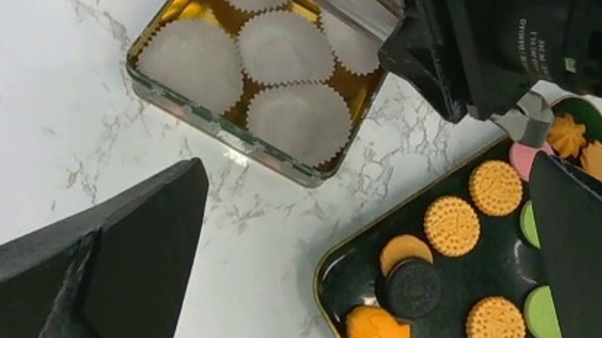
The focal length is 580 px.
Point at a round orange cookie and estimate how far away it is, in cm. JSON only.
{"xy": [452, 222], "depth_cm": 46.7}
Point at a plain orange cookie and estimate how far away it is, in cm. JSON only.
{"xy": [494, 178], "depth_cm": 49.1}
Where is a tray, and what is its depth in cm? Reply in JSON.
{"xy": [503, 265], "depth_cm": 47.9}
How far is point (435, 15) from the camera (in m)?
0.26
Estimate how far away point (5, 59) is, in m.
0.42
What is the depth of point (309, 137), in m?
0.44
